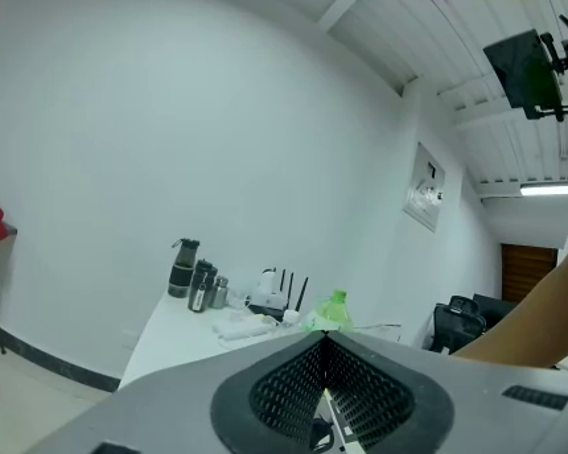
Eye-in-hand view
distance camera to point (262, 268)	109 cm
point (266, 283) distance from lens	94 cm
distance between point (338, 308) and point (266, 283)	58 cm
